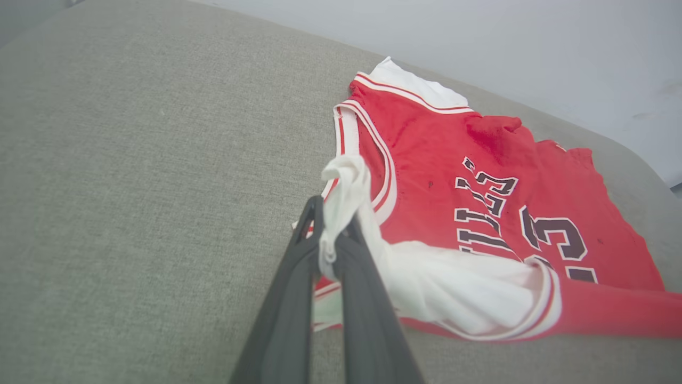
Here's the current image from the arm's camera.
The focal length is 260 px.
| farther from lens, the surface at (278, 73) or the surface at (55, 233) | surface at (278, 73) |
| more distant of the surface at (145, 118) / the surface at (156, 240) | surface at (145, 118) |
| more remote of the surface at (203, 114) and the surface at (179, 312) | surface at (203, 114) |
